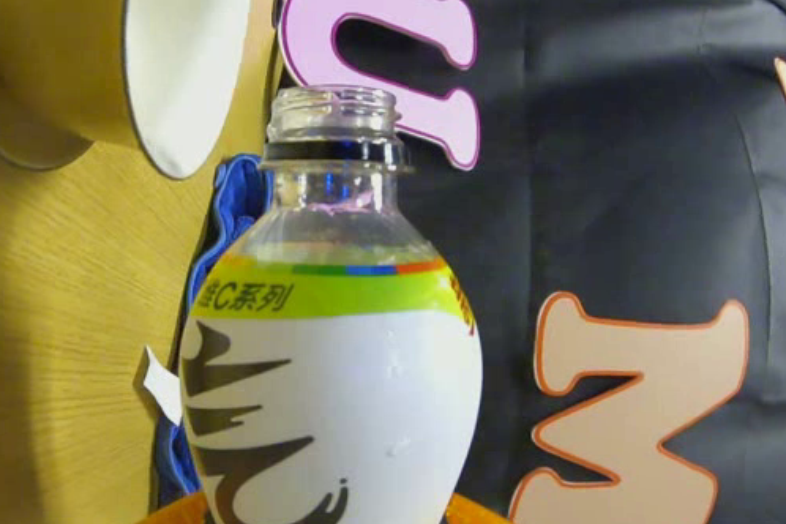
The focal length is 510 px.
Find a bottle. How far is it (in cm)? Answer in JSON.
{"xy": [329, 349], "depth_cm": 8.1}
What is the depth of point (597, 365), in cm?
53.8
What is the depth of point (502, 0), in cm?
69.6
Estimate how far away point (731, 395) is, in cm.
51.5
